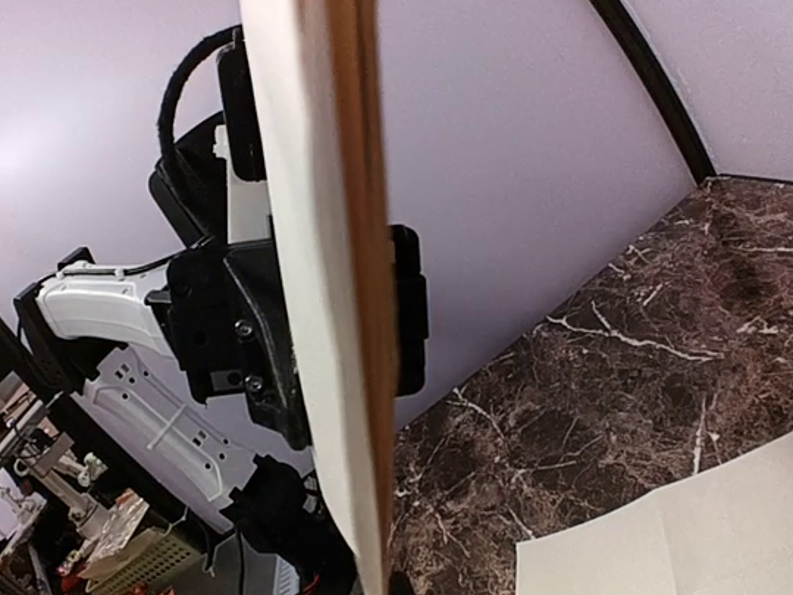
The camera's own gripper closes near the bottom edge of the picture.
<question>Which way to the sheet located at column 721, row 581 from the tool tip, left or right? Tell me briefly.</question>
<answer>right</answer>
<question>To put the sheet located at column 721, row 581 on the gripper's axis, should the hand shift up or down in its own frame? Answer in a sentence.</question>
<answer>The gripper should go down.</answer>
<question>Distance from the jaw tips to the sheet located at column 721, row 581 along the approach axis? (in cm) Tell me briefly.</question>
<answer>9.4 cm from the fingertips.</answer>
